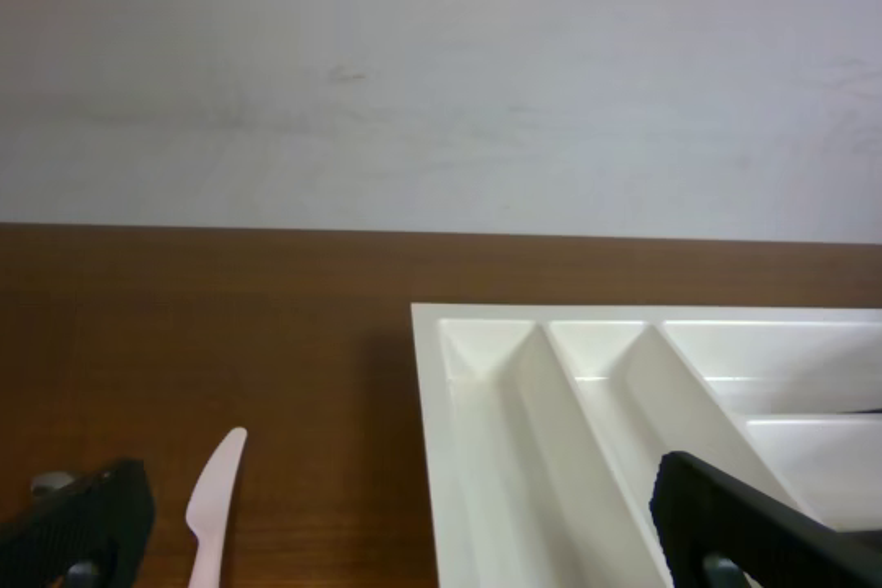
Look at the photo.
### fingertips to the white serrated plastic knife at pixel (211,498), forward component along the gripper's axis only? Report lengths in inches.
Something like 5.5 inches.

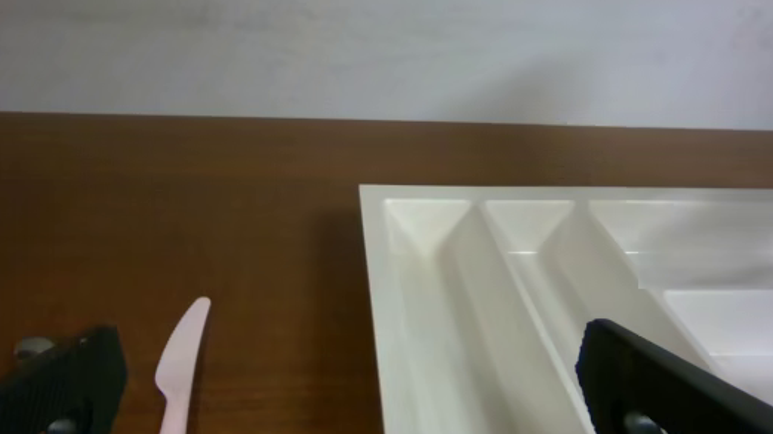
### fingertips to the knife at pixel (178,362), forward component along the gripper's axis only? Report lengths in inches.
Something like 5.3 inches.

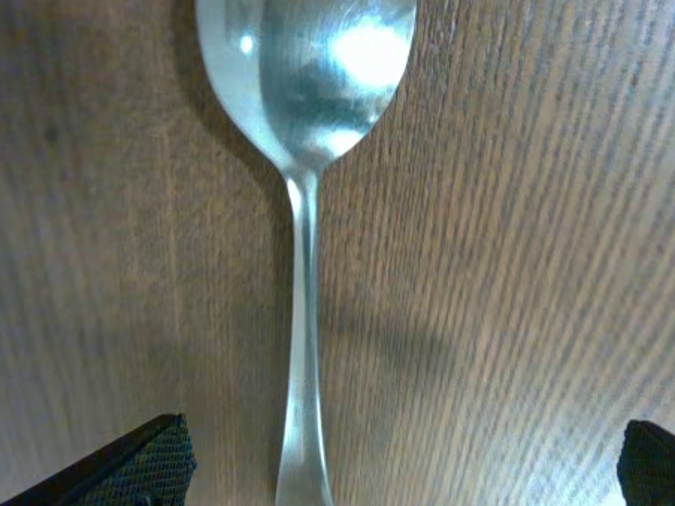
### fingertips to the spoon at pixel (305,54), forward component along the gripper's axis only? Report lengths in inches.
Something like 1.4 inches.

